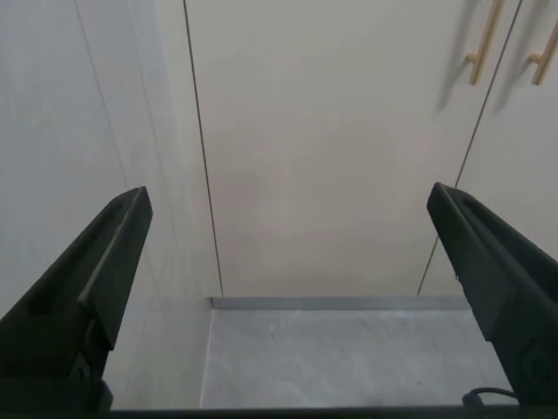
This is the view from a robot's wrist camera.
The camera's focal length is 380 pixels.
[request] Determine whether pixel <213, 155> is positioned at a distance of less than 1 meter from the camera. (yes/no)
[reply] yes
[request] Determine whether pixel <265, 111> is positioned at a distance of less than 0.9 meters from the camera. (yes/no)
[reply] yes
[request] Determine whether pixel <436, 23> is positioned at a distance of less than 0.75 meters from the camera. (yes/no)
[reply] yes
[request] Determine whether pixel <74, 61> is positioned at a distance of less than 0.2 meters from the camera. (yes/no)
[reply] no
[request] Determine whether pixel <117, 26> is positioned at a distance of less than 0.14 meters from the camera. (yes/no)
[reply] no
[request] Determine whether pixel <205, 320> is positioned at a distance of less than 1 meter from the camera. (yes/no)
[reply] yes
